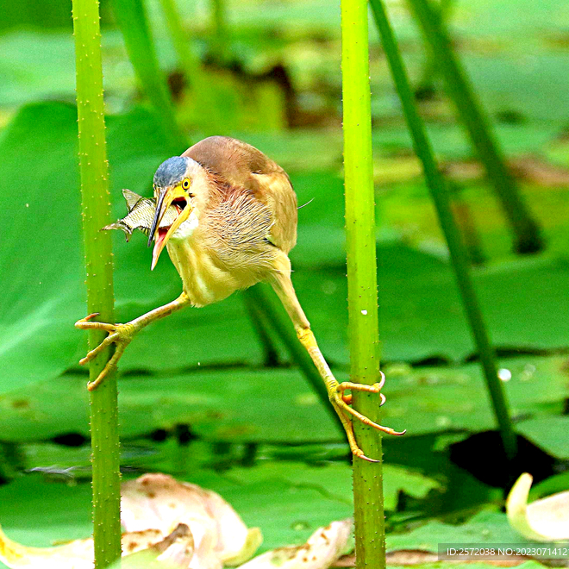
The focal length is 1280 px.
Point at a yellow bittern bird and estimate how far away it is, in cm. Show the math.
Location: (227, 247)
Edge pixels: (165, 162), (370, 459)
Size in the image = √((370 − 165)² + (459 − 162)²) = 361 px
True size ≈ 22.5 cm
Depth = focal length × true size ÷ size in the image = 1280 × 22.5 ÷ 361 = 79.8 cm
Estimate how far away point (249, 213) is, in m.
0.809
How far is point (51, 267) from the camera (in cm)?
118.0
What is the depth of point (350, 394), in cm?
80.6
